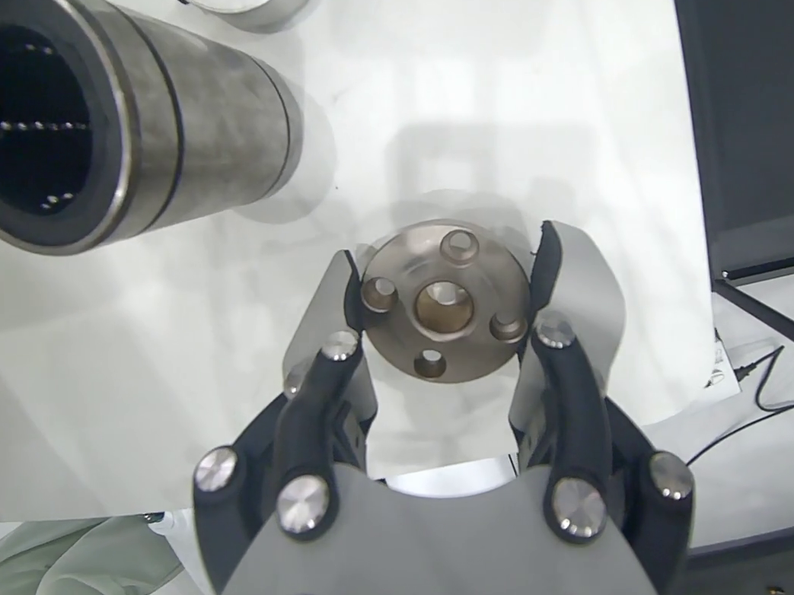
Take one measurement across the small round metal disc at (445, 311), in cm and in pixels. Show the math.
Real size ~ 5.3 cm
Edge pixels: (445, 219), (445, 383)
Apparent size = 383 - 219 = 164 px
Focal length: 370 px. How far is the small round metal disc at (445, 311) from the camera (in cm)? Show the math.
Distance from the camera = focal length * real size / apparent size = 370 * 5.3 / 164 = 12.0 cm
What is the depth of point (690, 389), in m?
0.14
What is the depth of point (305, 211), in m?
0.13
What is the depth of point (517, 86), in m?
0.12
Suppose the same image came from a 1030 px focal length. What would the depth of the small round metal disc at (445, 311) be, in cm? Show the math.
Distance from the camera = focal length * real size / apparent size = 1030 * 5.3 / 164 = 33.3 cm
